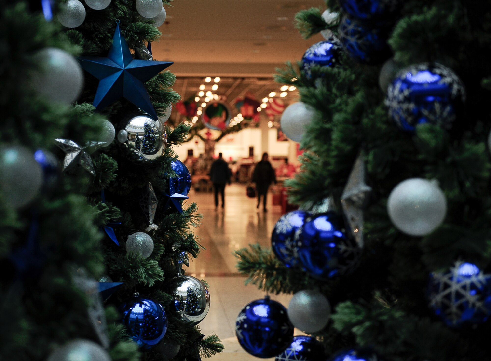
Operator: What's the minimum gripper opening that fits around the silver bauble near x=416, y=206?
A: 0.2 metres
B: 0.1 metres
Robot: B: 0.1 metres
Operator: Give me a length estimate for the silver faceted star ornament near x=355, y=199. Round it.
Robot: 0.2 metres
Operator: Give the depth of the blue glass ball ornament near x=424, y=96 relative to the camera.
A: 1.3 metres
B: 0.8 metres
Robot: A: 1.3 metres
Operator: Tell me the distance between the camera and the silver bauble near x=416, y=206.
A: 1.9 metres
B: 1.3 metres
Robot: B: 1.3 metres
Operator: Determine whether the blue glass ball ornament near x=424, y=96 is narrower than 0.4 metres.
A: No
B: Yes
Robot: B: Yes
